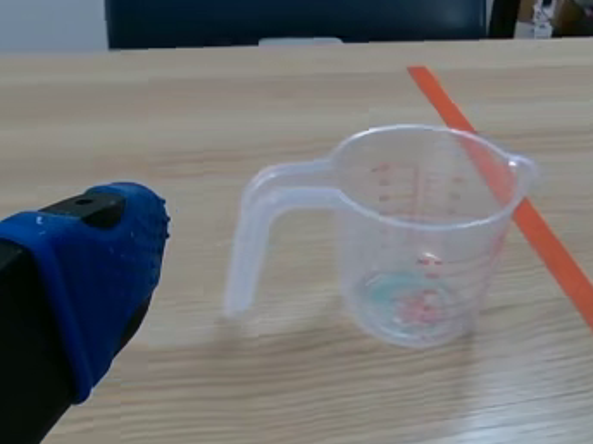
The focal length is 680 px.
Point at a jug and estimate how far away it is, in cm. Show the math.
Pixel: (424, 197)
Edge pixels: (364, 328), (398, 126)
Apparent size = sqrt((398 - 364)**2 + (328 - 126)**2) = 205 px
Physical size ~ 10.5 cm
Depth = focal length * physical size / apparent size = 680 * 10.5 / 205 = 34.8 cm
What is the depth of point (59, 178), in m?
0.442
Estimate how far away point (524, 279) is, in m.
0.394
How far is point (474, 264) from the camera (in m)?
0.307
